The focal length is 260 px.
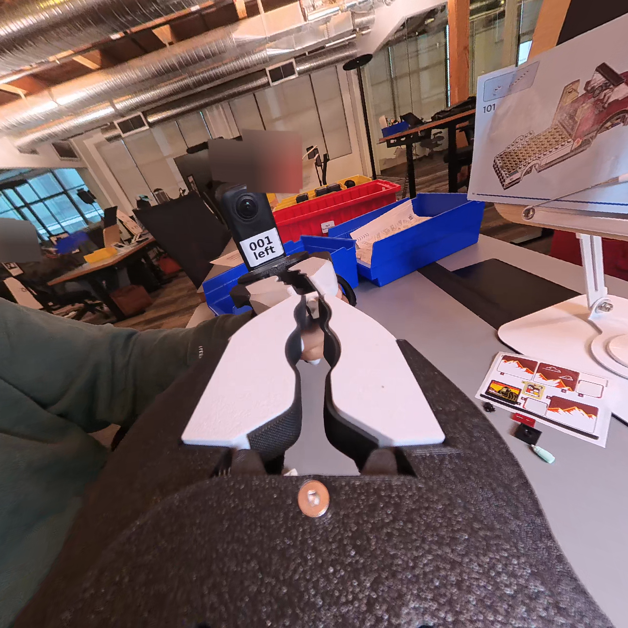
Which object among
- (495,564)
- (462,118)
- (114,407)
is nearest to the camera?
(495,564)

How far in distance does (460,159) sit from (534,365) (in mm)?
3593

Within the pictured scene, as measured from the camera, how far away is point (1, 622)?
0.212 metres

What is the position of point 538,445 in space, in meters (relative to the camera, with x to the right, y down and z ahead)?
(0.199, 0.117, 0.234)

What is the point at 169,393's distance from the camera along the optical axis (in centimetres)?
7.5

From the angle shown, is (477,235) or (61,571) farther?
(477,235)

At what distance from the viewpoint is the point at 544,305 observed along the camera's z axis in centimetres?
37.5

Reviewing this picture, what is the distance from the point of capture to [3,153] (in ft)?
14.462

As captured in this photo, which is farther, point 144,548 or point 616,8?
point 616,8

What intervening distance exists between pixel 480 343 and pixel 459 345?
0.025 meters

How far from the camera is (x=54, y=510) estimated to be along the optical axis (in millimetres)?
276

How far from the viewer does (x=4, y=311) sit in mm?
296

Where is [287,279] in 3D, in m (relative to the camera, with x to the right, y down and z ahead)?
(-0.023, -0.030, 0.231)

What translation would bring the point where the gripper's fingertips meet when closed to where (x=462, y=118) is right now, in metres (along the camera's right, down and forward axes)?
(1.471, -1.933, 2.473)

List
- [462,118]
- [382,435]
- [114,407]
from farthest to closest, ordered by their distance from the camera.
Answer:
1. [462,118]
2. [114,407]
3. [382,435]

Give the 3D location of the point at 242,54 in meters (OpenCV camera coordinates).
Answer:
(-1.182, -4.293, 4.358)

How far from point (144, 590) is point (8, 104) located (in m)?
6.839

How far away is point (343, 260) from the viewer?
1.735ft

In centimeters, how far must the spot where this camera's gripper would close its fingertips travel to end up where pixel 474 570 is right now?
11.7

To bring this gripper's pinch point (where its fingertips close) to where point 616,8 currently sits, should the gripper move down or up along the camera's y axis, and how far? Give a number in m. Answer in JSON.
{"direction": "up", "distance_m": 0.224}

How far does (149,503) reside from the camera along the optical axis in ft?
0.171

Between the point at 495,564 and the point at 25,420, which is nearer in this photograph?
the point at 495,564

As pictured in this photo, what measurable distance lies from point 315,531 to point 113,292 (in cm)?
394.5

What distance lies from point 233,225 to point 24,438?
31.6cm

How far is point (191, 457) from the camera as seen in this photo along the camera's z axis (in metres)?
0.060

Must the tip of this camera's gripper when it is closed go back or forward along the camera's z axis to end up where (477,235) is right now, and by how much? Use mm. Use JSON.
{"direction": "forward", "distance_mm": 445}

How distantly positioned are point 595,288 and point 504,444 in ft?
1.236
